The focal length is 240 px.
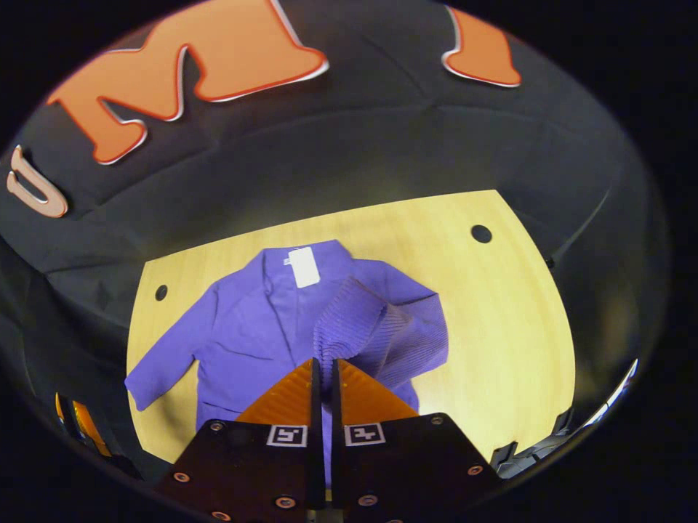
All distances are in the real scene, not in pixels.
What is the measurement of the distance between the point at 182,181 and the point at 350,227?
0.376m

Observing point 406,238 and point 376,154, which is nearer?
point 376,154

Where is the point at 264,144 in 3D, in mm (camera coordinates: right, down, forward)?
(-117, -197, 286)

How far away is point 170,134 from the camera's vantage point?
0.199 metres

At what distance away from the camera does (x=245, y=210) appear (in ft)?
1.486

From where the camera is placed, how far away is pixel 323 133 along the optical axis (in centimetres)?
29.4

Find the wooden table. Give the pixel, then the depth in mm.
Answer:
(504, 319), 379 mm

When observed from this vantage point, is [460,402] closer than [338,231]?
Yes

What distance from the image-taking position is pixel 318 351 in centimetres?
14.4

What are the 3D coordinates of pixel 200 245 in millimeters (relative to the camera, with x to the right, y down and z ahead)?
(-413, -54, 559)

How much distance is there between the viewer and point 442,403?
0.309 meters

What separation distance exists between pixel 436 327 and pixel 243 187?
43.2 cm

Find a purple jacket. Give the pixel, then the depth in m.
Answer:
(250, 327), 0.409 m

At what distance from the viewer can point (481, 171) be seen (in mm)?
455

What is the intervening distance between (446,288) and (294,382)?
0.395 metres

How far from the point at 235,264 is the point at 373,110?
0.473 metres

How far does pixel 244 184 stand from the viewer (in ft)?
1.210

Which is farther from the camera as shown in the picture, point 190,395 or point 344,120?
point 190,395

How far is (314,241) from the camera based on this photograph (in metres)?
0.529
